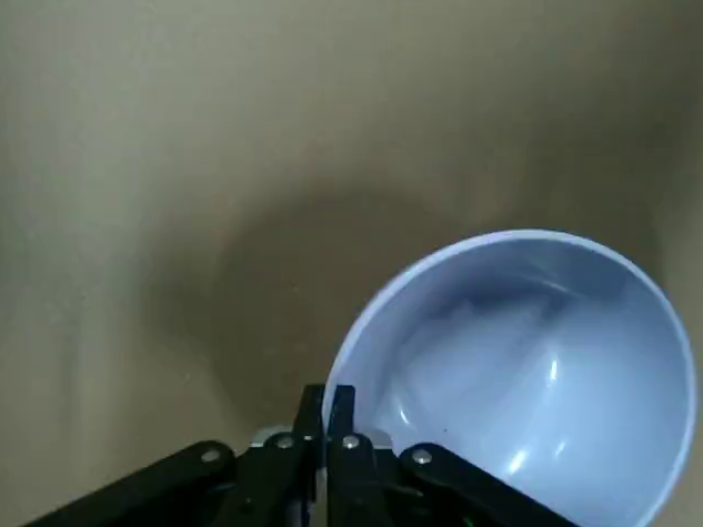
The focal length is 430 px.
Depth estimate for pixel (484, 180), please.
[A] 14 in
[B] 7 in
[B]
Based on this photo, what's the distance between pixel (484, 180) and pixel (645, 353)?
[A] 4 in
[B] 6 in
[A]
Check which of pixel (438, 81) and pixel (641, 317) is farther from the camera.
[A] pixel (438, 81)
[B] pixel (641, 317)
[A]
